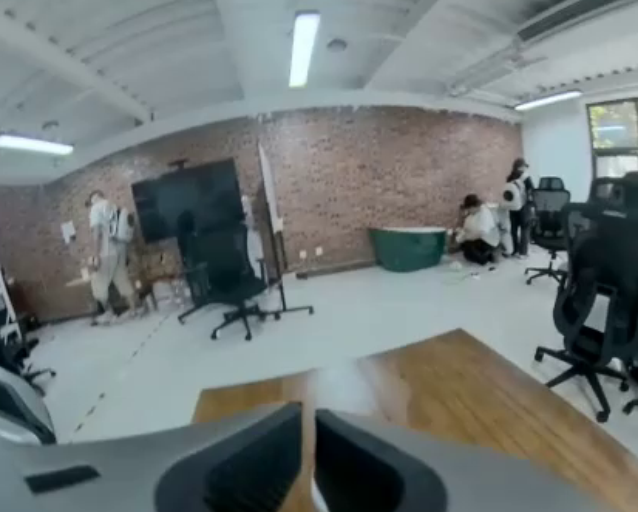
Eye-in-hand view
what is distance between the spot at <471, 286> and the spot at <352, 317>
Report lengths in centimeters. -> Approximately 147 cm.
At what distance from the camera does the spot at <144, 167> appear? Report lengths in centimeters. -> Approximately 296 cm.
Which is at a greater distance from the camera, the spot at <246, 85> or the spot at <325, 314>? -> The spot at <246, 85>.
